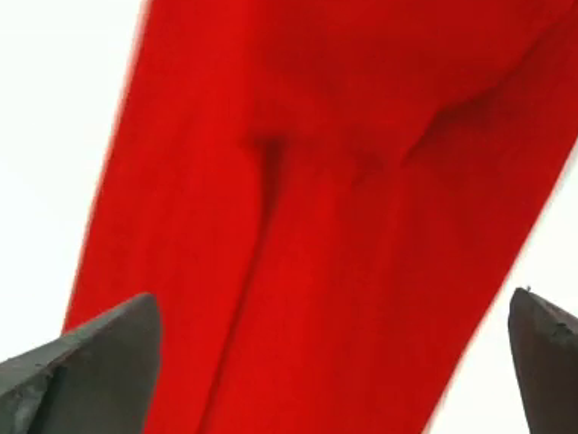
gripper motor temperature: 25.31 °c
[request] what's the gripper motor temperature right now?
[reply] the gripper motor is at 25.31 °c.
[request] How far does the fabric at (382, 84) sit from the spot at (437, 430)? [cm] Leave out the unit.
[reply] 17.2
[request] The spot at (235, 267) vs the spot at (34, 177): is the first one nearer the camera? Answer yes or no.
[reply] Yes
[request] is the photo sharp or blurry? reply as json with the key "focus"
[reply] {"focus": "blurry"}
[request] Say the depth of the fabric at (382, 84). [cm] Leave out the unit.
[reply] 27.1
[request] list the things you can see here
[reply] a red cloth, a white surface and two dark gripper fingers.
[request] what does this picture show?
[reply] a close-up of some creased cloth on a white surface, with the tips of a dark gripper at the lower edges.
